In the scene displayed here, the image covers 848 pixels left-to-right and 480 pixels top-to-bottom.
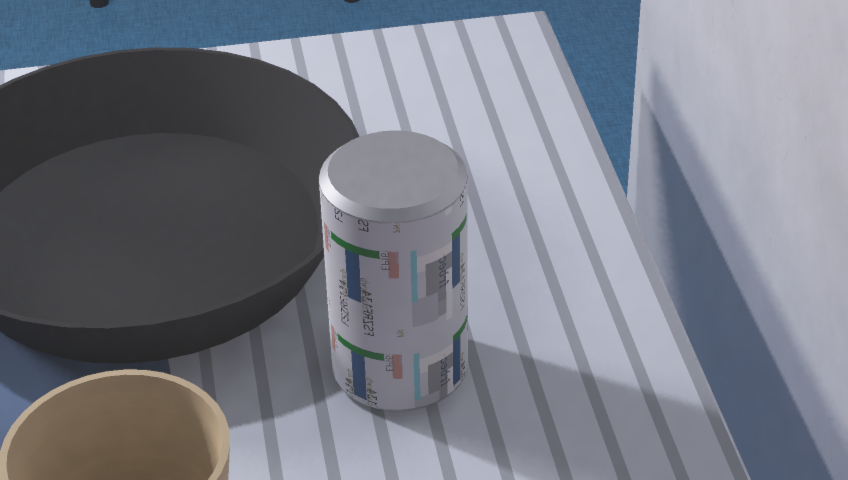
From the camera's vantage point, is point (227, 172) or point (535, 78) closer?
point (227, 172)

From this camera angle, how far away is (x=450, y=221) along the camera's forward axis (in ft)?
2.491

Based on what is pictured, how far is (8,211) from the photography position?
0.940 meters

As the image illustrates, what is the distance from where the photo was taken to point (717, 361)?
1050 mm

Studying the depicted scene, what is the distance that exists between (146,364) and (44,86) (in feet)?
0.681

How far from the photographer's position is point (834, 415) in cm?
85.9

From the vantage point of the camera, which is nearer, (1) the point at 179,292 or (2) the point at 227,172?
(1) the point at 179,292

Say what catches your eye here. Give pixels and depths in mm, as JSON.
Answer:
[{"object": "can", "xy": [396, 268], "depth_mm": 761}]

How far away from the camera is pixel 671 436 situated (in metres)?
0.806

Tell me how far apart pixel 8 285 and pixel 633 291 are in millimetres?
322

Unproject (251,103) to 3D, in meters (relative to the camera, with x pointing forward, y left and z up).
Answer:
(0.980, 0.098, 0.077)

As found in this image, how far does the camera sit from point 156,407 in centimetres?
69.5

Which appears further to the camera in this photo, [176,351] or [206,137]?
[206,137]

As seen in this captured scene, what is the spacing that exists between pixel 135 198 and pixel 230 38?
1.601 meters

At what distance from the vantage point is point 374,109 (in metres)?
1.017

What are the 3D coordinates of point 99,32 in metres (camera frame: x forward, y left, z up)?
(2.539, 0.476, 0.304)

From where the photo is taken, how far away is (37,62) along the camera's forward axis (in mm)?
2480

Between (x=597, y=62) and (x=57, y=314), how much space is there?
5.457ft
